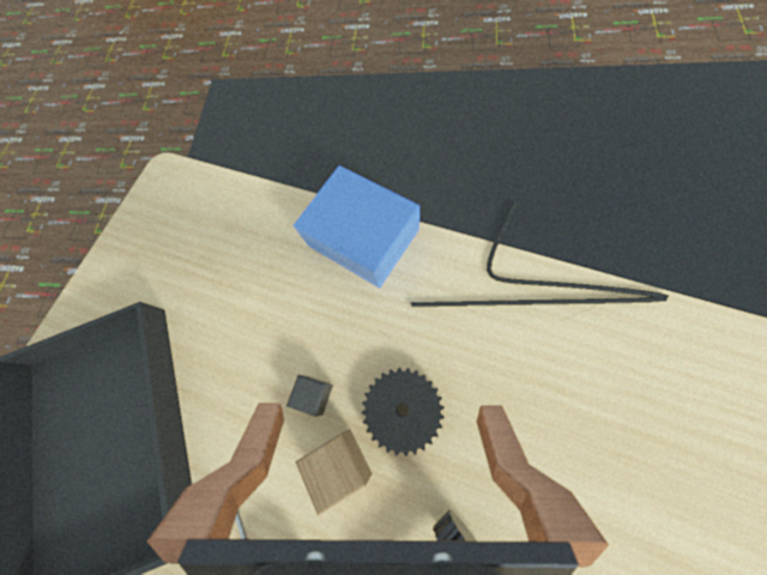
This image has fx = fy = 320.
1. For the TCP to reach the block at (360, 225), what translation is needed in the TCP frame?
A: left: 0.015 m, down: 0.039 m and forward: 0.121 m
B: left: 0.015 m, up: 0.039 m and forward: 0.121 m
B
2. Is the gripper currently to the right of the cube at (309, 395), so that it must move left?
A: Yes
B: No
A
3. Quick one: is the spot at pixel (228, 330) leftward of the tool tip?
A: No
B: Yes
B
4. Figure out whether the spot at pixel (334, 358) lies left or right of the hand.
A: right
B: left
B
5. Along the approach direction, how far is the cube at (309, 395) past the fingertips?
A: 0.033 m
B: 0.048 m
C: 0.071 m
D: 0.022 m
B
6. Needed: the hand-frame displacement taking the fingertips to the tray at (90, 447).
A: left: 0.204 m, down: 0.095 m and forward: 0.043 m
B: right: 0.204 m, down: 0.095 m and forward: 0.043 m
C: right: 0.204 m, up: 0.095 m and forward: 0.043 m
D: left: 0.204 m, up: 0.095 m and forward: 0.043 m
A
